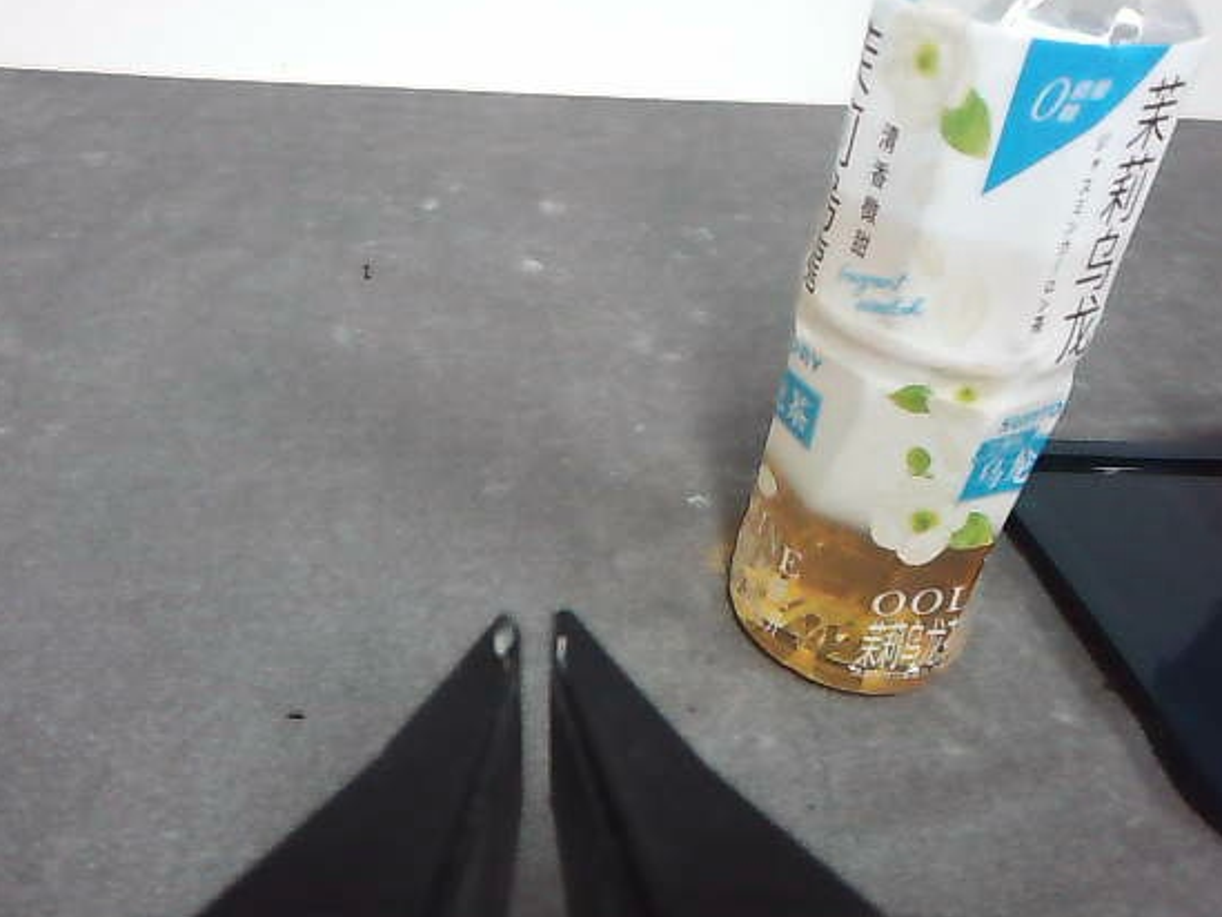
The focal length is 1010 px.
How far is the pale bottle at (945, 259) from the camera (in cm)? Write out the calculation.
Physical span ≈ 5.7 cm
Edge pixels: (824, 219), (1103, 312)
Span in pixels = √((1103 - 824)² + (312 - 219)²) = 294 px
Distance from the camera = focal length · physical span / span in pixels = 1010 · 5.7 / 294 = 19.6 cm
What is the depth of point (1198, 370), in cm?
43.6
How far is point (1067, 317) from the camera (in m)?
0.187
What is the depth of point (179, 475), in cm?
32.9
